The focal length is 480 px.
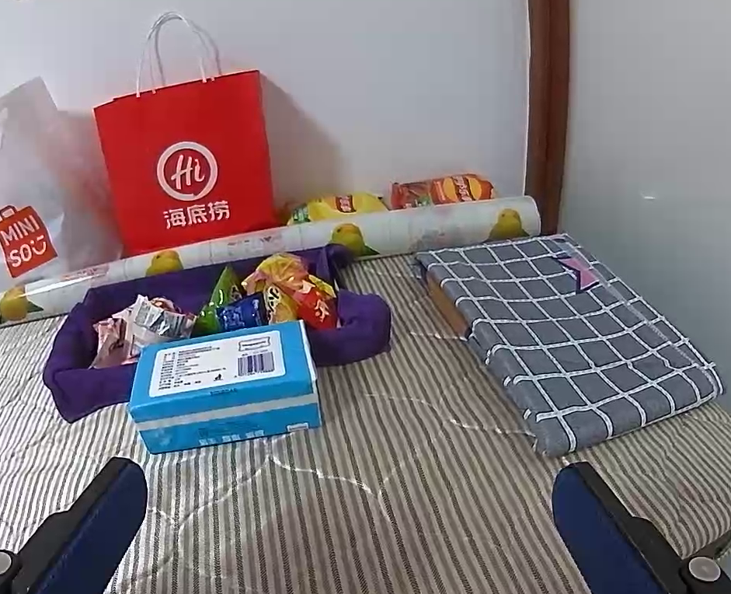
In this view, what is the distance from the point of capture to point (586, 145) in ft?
2.303

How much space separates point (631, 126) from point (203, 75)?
2.066ft

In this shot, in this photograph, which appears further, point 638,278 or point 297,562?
point 638,278

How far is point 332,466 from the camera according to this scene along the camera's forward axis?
1.161ft

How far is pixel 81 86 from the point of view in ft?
1.935

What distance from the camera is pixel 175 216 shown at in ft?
2.068

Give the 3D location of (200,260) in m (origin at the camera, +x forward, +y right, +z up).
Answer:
(0.608, -0.217, 0.050)

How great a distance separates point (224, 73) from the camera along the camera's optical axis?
2.118 feet

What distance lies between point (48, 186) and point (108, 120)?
0.393 ft

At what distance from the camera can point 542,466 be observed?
34.0 centimetres

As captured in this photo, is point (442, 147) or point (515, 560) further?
point (442, 147)

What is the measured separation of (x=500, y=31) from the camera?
0.695 m

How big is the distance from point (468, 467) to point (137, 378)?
0.282 meters

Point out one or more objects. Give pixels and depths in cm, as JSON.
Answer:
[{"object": "blue tissue pack", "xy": [229, 383], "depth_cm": 36.2}, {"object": "red paper bag", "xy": [186, 162], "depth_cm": 59.5}, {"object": "striped table", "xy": [342, 534], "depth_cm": 30.2}, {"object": "purple fabric basket", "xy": [85, 376], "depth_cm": 41.4}, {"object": "folded checked cloth", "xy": [565, 333], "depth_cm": 45.6}]

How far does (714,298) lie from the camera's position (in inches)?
19.10

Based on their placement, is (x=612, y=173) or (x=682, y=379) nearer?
(x=682, y=379)

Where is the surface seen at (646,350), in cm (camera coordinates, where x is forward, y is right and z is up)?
(42.5, 28.6, -5.0)

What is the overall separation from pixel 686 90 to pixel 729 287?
0.811ft
